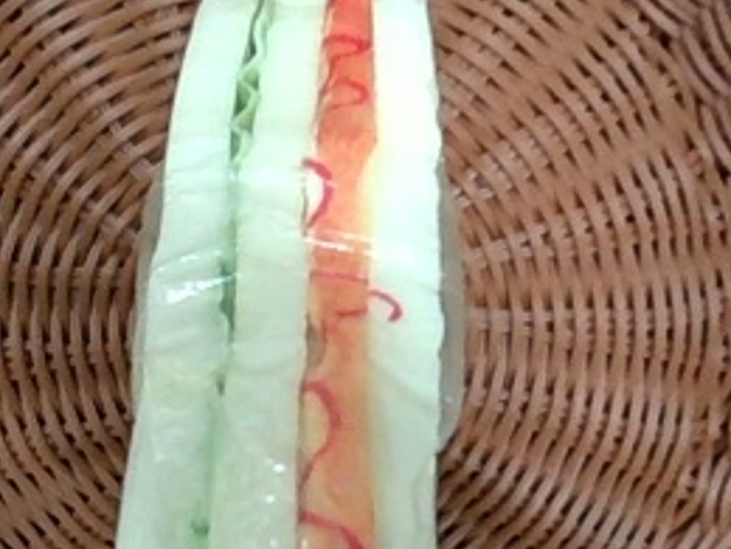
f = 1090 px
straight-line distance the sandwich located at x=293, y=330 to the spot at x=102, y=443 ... 116 mm.
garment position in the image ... No garment visible.
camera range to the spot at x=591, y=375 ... 261 mm.
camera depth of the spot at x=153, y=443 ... 163 mm.
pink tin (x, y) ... No pink tin in view.
